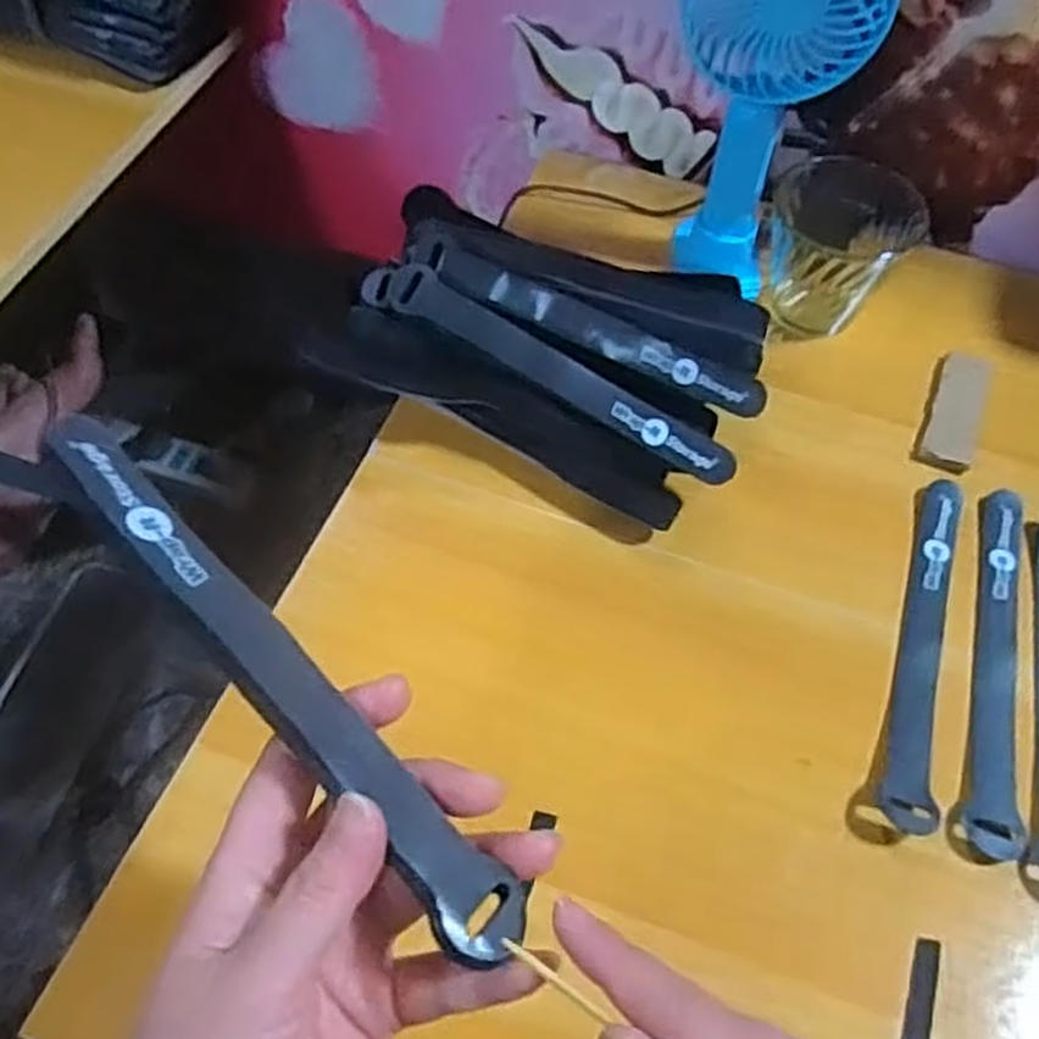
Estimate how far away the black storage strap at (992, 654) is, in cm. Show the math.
Endpoints: (989, 493), (992, 863)
Actual size ≈ 17.9 cm
Size in the image = √((992 − 989)² + (863 − 493)²) = 370 px
Focal length ≈ 950 px
Depth = focal length × actual size / size in the image = 950 × 17.9 / 370 = 46.0 cm
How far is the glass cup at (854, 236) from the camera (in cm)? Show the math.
Endpoints: (832, 155), (832, 336)
Actual size ≈ 11.0 cm
Size in the image = 336 − 155 = 181 px
Depth = focal length × actual size / size in the image = 950 × 11.0 / 181 = 57.7 cm
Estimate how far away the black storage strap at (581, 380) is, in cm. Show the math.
Endpoints: (392, 278), (734, 470)
Actual size ≈ 20.2 cm
Size in the image = √((734 − 392)² + (470 − 278)²) = 392 px
Depth = focal length × actual size / size in the image = 950 × 20.2 / 392 = 49.0 cm
